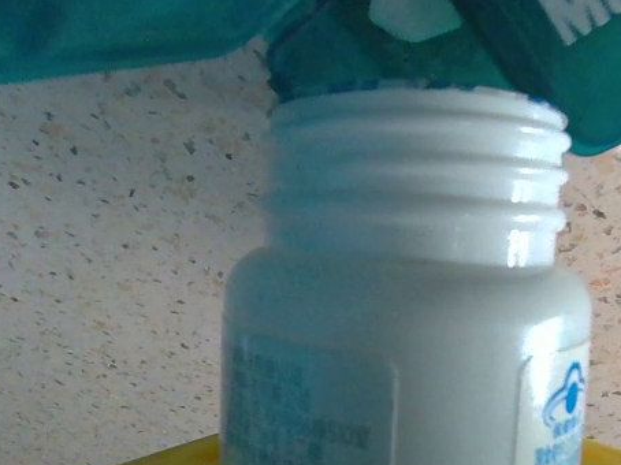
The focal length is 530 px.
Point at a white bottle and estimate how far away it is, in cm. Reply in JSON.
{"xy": [409, 328], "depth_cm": 5.1}
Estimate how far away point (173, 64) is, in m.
0.100
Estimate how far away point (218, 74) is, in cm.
10.0
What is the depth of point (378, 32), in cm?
7.0
